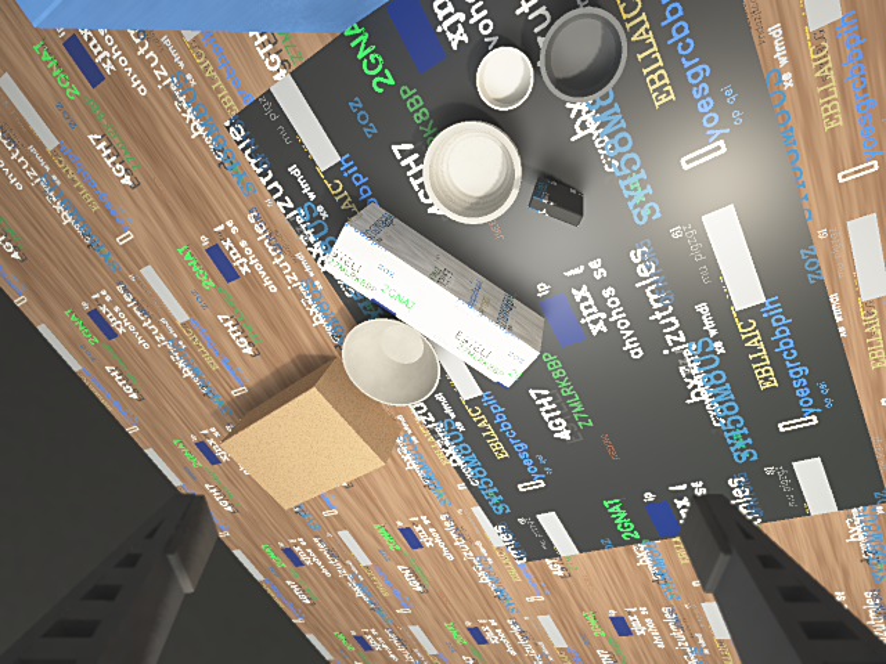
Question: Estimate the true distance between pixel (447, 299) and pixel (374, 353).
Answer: 12.6 cm

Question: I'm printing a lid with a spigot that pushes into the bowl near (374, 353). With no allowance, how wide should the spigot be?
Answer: 8.5 cm

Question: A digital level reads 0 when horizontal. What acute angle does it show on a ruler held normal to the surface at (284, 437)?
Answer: 90 deg

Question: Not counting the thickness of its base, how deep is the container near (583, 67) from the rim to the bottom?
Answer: 2.9 cm

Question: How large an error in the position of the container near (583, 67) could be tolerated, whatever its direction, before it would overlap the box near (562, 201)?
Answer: 5.5 cm

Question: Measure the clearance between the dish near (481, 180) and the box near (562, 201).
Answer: 0.9 cm

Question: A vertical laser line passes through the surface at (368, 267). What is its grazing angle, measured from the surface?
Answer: 90 deg

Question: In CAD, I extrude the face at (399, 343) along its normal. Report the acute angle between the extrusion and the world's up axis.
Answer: 0 deg

